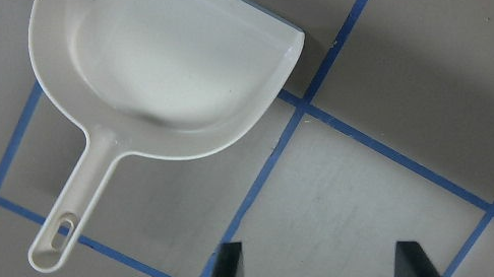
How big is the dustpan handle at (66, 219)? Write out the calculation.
True size ≈ 13.7 cm
Edge pixels: (40, 271), (111, 133)
Size in the image = √((111 - 40)² + (271 - 133)²) = 155 px
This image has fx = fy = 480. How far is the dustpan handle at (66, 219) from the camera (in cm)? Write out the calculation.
Depth = focal length × true size / size in the image = 480 × 13.7 / 155 = 42.4 cm
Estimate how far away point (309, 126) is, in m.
0.48
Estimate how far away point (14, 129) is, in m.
0.48
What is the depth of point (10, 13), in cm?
45.3
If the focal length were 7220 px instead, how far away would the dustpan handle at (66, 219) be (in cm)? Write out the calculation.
Depth = focal length × true size / size in the image = 7220 × 13.7 / 155 = 638.2 cm
